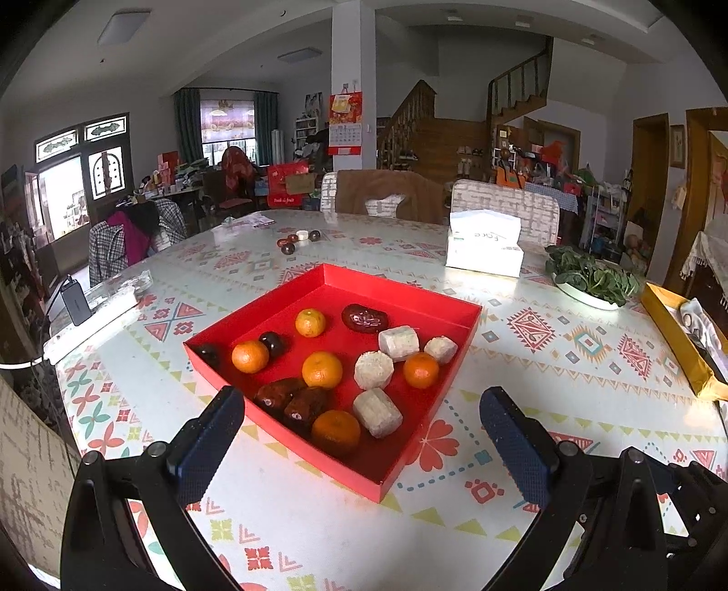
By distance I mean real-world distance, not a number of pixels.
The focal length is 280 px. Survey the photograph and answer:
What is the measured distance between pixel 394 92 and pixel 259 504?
5.537m

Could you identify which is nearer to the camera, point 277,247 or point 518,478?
point 518,478

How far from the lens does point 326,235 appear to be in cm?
63.5

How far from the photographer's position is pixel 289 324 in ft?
1.068

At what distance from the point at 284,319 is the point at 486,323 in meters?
0.253

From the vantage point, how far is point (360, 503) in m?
0.152

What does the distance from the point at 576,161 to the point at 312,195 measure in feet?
13.522

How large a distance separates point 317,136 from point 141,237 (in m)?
2.386

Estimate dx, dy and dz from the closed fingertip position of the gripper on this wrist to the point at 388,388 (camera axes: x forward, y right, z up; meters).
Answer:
(0.110, 0.023, -0.038)

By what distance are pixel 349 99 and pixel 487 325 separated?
2677 millimetres

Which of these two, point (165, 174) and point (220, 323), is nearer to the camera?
point (220, 323)

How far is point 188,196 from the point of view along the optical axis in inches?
118.75

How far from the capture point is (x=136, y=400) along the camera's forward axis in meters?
0.207

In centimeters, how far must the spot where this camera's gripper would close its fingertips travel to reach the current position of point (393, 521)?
10.5

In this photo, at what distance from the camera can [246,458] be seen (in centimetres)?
17.8

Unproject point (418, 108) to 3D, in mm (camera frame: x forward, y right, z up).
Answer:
(3560, 880, 3134)

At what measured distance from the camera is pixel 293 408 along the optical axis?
18.8cm

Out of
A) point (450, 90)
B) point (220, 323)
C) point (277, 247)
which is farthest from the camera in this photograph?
point (450, 90)

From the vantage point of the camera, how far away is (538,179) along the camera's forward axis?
222.0 centimetres

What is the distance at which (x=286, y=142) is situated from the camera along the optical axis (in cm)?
569.6

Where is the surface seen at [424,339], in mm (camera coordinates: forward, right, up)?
(299, 67, -36)

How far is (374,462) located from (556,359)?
0.772 ft

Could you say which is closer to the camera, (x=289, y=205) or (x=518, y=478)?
(x=518, y=478)

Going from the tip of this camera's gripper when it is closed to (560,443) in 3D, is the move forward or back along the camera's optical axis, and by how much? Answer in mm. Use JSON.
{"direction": "back", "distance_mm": 68}

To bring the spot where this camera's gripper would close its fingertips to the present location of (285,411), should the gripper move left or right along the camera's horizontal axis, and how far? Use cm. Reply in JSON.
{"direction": "left", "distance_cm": 5.6}

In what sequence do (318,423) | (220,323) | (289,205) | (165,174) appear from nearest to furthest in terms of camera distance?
(318,423), (220,323), (289,205), (165,174)

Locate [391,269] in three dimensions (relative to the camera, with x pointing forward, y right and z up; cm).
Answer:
(46.4, 4.7, 6.1)
